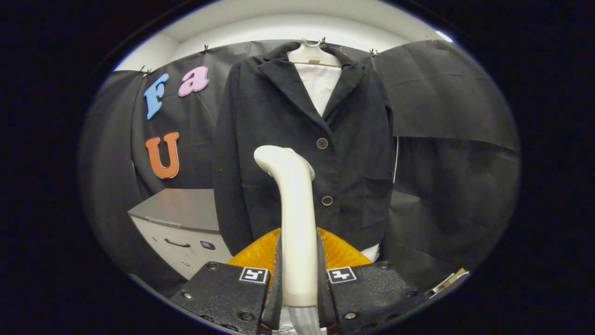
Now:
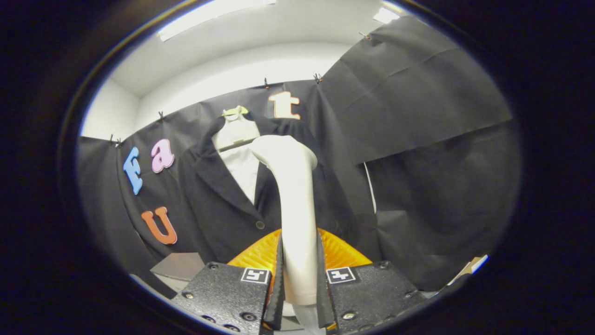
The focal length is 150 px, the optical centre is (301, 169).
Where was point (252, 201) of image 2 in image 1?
[320, 113]
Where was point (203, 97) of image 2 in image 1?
[254, 39]
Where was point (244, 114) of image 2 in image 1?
[321, 47]
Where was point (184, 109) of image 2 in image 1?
[233, 44]
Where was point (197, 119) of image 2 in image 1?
[245, 53]
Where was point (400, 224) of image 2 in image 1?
[411, 211]
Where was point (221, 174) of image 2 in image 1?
[292, 79]
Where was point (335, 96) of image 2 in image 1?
[389, 72]
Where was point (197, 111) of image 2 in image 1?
[247, 48]
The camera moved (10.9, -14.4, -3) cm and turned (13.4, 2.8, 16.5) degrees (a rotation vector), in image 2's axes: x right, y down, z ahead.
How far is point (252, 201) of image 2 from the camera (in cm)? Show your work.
Same point in image 1: (320, 113)
Lens distortion: too large to triangulate
Depth by eye ≈ 32.9 cm
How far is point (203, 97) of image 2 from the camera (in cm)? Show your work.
Same point in image 1: (254, 39)
Lens distortion: too large to triangulate
Depth by eye ≈ 73.2 cm
